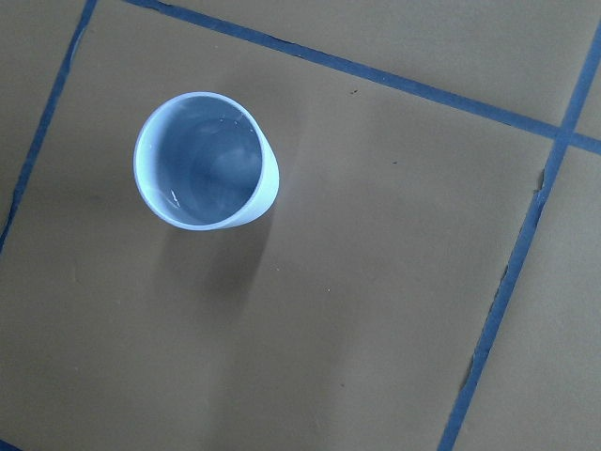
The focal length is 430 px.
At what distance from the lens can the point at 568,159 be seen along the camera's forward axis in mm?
319

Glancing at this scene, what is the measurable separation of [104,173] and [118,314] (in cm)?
11.8

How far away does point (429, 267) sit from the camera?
0.33 meters

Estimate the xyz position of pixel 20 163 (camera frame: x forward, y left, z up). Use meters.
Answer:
(0.373, 0.242, 0.052)

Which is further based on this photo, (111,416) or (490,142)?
(111,416)

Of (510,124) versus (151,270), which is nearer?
(510,124)

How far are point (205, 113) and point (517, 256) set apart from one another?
0.24 m

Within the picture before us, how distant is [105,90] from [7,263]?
0.558ft

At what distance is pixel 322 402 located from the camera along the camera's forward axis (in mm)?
334

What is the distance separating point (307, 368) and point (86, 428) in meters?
0.19

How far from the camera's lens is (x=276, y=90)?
1.144ft

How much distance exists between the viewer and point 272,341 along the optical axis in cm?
34.0

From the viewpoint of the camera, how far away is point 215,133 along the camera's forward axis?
0.31m

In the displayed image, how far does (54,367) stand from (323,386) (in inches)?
8.83

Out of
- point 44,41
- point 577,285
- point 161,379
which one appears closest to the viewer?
point 577,285

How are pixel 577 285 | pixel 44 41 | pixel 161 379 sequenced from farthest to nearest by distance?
pixel 44 41 > pixel 161 379 > pixel 577 285

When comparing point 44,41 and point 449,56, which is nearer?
point 449,56

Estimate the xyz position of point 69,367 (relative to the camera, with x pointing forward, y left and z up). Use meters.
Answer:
(0.360, 0.193, -0.119)

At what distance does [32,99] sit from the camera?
37.4 cm

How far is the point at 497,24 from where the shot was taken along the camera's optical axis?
12.97 inches

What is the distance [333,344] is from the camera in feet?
1.10

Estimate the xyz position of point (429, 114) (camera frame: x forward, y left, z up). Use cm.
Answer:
(33.3, -9.8, 8.4)

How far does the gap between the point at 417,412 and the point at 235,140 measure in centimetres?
24.5
